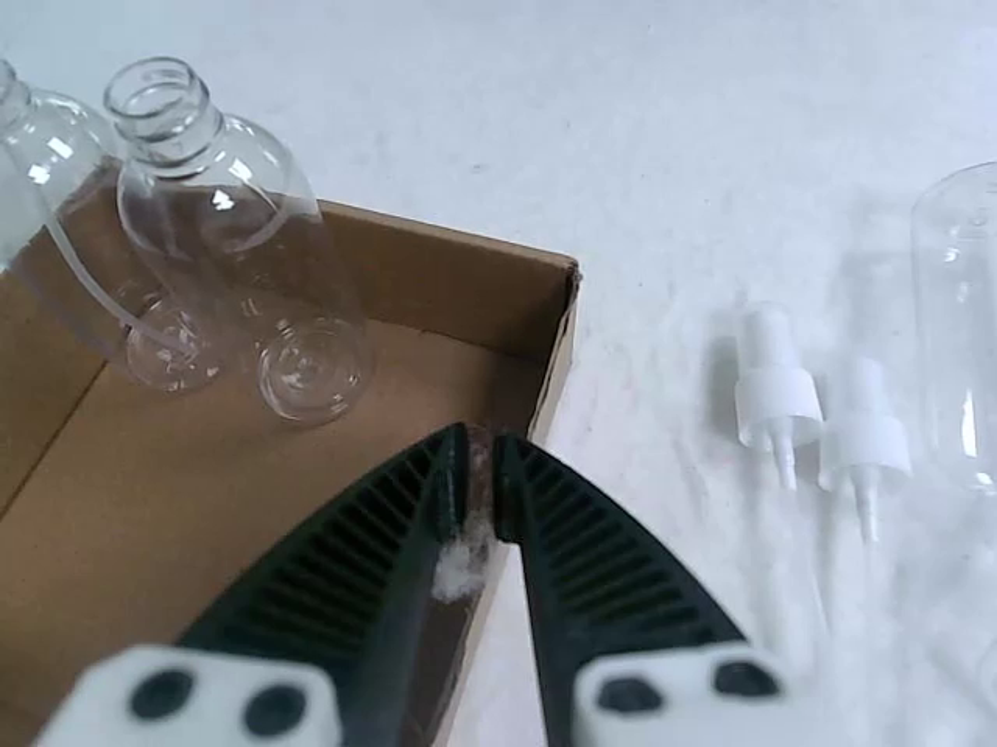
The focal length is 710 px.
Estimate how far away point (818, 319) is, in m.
0.23
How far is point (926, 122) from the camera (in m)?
0.27
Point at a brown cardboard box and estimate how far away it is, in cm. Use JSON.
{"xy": [144, 497], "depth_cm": 22.0}
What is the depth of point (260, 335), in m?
0.22
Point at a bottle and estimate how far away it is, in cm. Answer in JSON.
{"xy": [220, 209], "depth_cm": 15.3}
